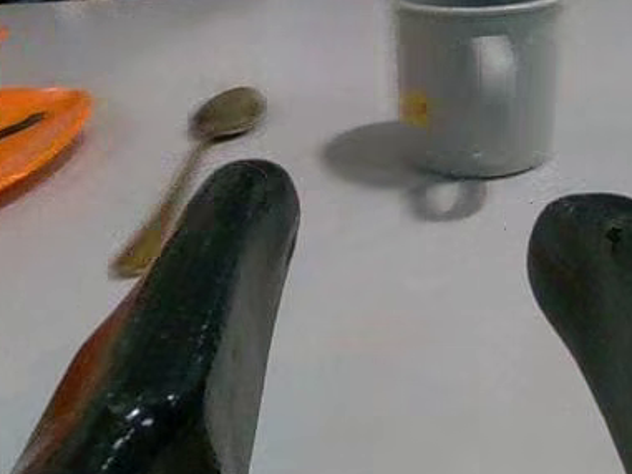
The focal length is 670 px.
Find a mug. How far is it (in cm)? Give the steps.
Pixel: (478, 68)
Opposite edges: (397, 76), (556, 76)
Apparent span = 556 − 397 = 159 px
True span ≈ 7.2 cm
Distance from the camera = focal length × true span ÷ apparent span = 670 × 7.2 ÷ 159 = 30.3 cm
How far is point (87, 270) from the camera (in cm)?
25.7
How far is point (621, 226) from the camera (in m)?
0.08
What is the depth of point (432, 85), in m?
0.29
